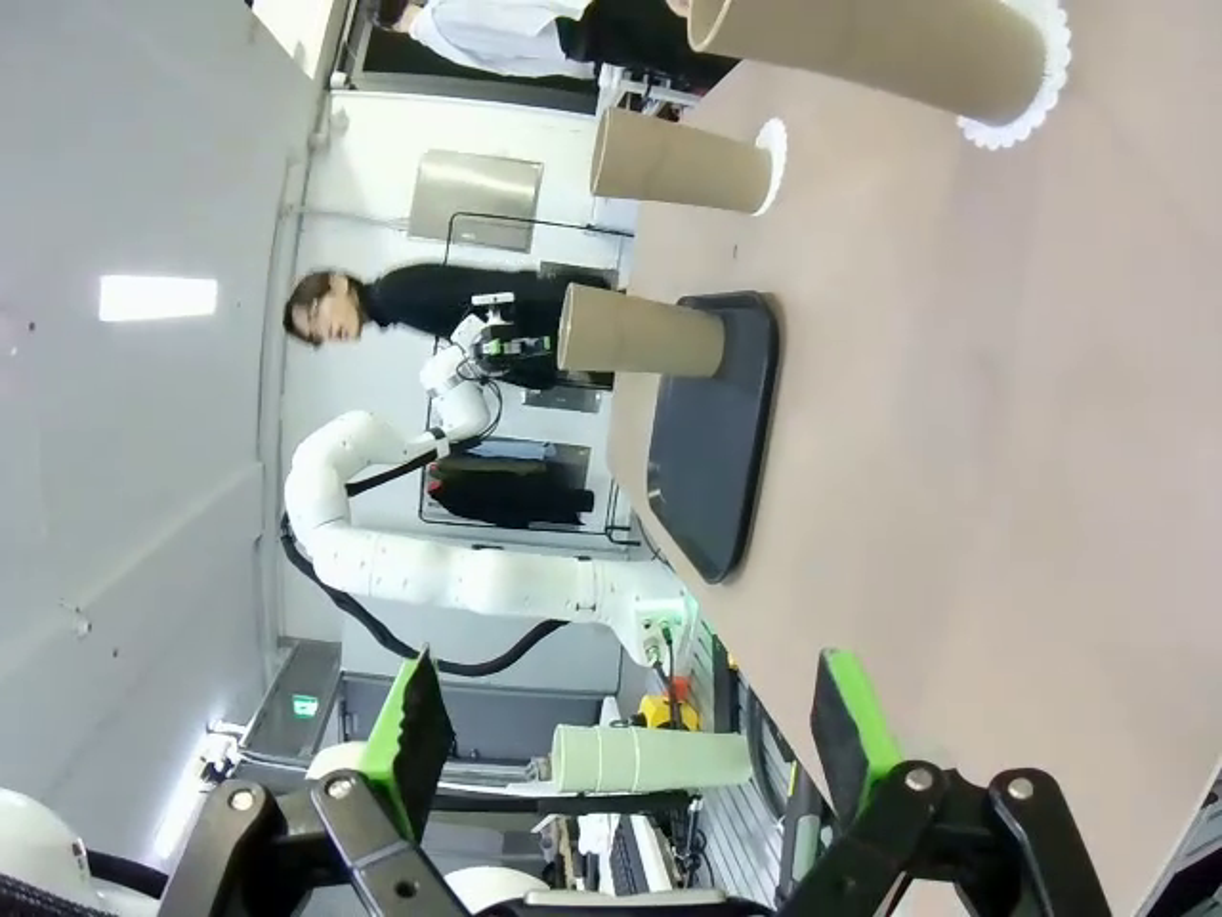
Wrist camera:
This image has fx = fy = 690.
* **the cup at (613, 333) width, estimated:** 7.1 centimeters
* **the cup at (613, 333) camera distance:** 64.1 centimeters
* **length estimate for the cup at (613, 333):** 16.1 centimeters
